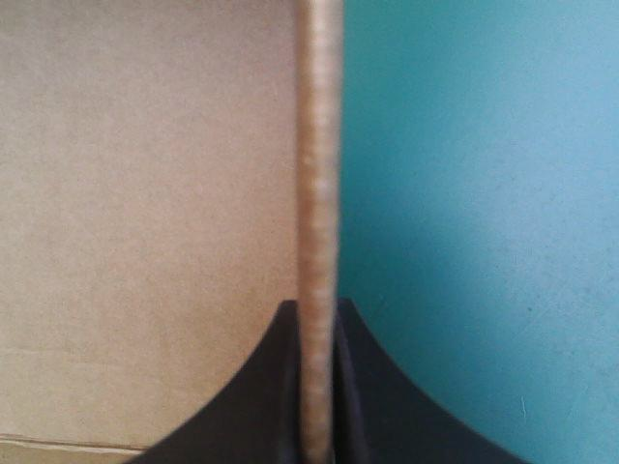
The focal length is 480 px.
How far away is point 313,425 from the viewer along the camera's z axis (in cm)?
9.5

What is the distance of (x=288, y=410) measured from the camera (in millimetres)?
74

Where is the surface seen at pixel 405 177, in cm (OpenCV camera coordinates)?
(7.1, -2.3, 34.8)

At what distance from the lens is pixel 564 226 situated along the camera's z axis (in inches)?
11.95

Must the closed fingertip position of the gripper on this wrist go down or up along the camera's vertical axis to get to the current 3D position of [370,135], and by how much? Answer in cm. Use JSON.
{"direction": "up", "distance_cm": 8.9}

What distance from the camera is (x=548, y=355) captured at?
11.43 inches

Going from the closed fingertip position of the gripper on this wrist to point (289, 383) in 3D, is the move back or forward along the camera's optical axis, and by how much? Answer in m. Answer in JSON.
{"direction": "back", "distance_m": 0.040}

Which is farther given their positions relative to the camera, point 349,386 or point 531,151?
point 531,151

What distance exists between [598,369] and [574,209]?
0.096 metres

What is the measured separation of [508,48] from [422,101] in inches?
2.65

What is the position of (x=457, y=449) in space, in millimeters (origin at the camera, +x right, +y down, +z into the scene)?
(19, 31, 61)

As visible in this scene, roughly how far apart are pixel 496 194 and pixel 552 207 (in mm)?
34

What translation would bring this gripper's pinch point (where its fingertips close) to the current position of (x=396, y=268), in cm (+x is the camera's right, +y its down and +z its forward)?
(6.0, 0.9, 21.2)

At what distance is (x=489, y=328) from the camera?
0.305 meters

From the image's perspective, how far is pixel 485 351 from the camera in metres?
0.303

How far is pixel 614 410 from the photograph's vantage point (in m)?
0.272

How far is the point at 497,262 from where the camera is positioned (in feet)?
1.026

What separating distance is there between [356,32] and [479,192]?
0.166 meters

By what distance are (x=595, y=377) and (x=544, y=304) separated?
4.7 cm

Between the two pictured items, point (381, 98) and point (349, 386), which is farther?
point (381, 98)

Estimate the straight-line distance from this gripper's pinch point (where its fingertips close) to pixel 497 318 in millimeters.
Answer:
221

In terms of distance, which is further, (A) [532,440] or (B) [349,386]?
(A) [532,440]

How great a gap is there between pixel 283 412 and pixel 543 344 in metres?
0.269

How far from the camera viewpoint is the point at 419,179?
0.345 m

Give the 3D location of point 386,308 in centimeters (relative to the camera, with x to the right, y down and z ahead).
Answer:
(5.4, 6.9, 33.1)
